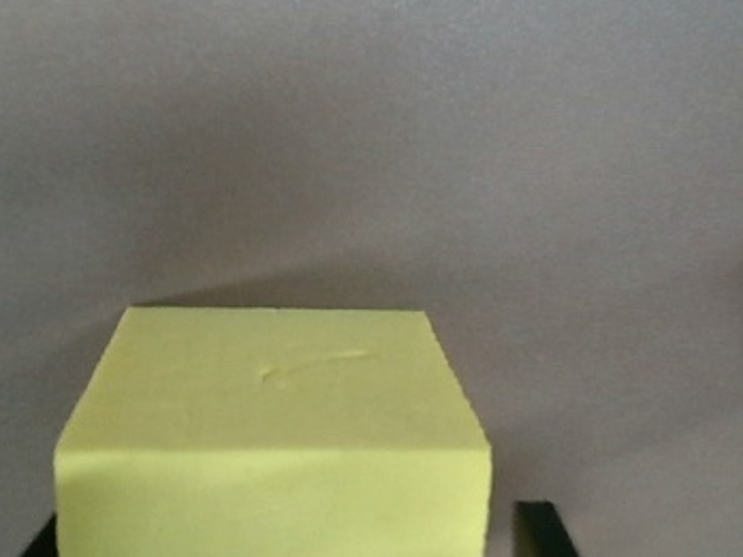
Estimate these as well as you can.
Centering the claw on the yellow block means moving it 0.002 m to the left and 0.032 m up.
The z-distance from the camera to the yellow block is 0.113 m.
